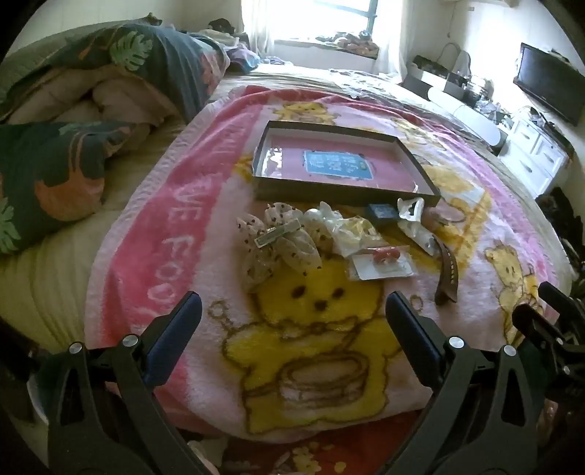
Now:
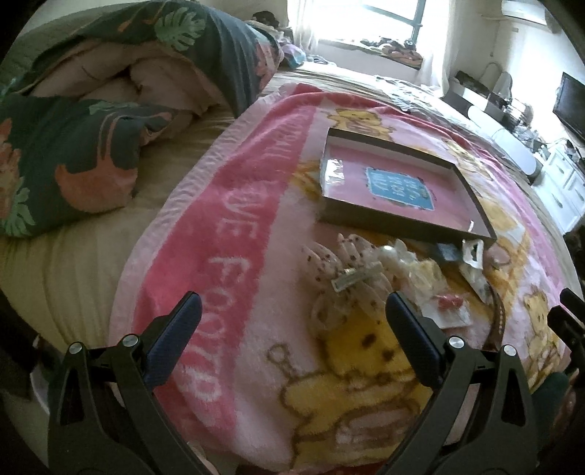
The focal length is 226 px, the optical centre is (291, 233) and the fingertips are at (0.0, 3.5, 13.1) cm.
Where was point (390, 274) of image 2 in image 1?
[318, 234]
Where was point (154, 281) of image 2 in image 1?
[118, 263]
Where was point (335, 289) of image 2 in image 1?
[258, 246]
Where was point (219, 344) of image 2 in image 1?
[170, 307]
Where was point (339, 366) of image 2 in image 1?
[270, 316]
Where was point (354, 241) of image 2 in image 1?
[278, 207]
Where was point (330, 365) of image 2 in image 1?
[263, 315]
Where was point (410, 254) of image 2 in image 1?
[334, 213]
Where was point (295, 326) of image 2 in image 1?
[231, 284]
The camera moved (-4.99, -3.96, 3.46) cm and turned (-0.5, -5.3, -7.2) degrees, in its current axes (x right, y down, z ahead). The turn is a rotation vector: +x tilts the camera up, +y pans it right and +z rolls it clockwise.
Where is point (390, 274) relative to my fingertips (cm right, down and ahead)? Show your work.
Same point in image 1: (318, 234)
Lens distortion: too large to triangulate
Depth by eye ~ 21.6 cm
Right of the camera ~ 10.3 cm
Down from the camera ~ 4.3 cm
Offset = (right, down, depth) - fingertips = (10.3, 4.3, 21.6) - (0.0, 3.5, 13.1) = (10.3, 0.8, 8.5) cm
If I closed now, would that point be between the fingertips? no
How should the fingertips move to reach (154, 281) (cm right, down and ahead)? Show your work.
Same point in image 1: (118, 263)
Lens distortion: too large to triangulate
Depth by eye ~ 18.9 cm
Right of the camera ~ -13.5 cm
Down from the camera ~ 4.8 cm
Offset = (right, down, depth) - fingertips = (-13.5, 4.8, 18.9) - (0.0, 3.5, 13.1) = (-13.5, 1.3, 5.8) cm
If I closed now, would that point be between the fingertips? no
